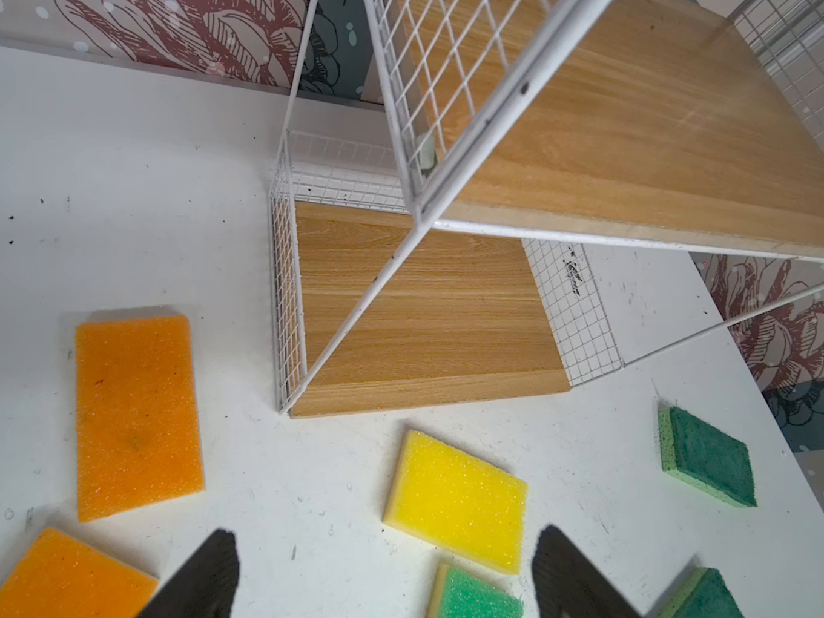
### Right or left: which direction should I push the orange foam sponge seen at (137,428) to widen its gap from the photo's centre line?
left

### If a robot mixed up left and right and fetched what it thought was the left one of the yellow foam sponge seen at (456,503) and the orange foam sponge seen at (137,428) in this image, which would it bring, the orange foam sponge seen at (137,428) or the yellow foam sponge seen at (456,503)?
the yellow foam sponge

